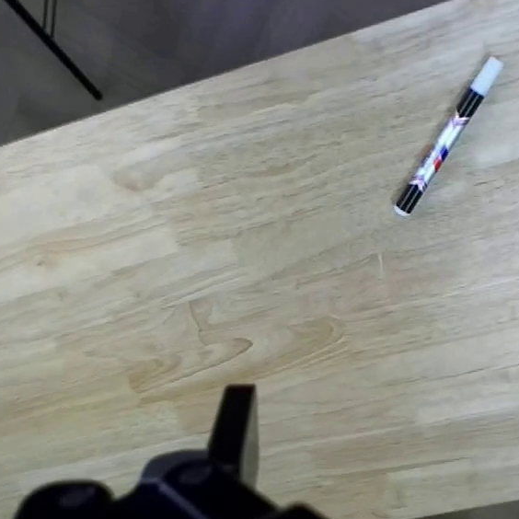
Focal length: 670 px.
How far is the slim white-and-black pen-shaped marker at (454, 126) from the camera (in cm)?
53.5
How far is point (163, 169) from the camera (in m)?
0.62
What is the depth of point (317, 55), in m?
0.56
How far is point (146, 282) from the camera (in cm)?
66.9
